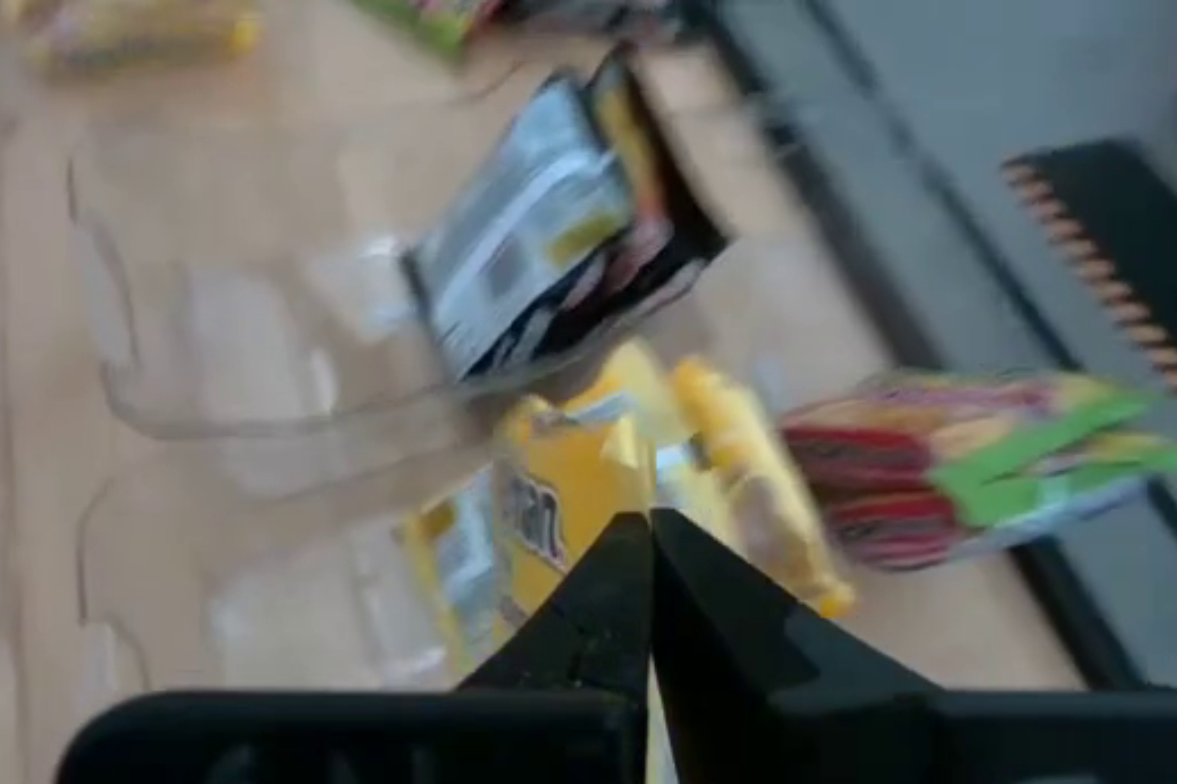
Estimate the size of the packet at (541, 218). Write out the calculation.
Physical size: about 12.7 cm
Opposite edges: (441, 346), (601, 143)
Size in pixels = sqrt((601 - 441)^2 + (346 - 143)^2) = 258 px
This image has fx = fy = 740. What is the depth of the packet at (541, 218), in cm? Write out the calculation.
Distance = focal length * physical size / size in pixels = 740 * 12.7 / 258 = 36.4 cm
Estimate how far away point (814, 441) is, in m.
0.36
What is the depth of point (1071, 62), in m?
2.12
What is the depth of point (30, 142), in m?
0.43
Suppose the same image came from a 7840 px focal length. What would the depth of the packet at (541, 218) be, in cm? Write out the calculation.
Distance = focal length * physical size / size in pixels = 7840 * 12.7 / 258 = 385.9 cm
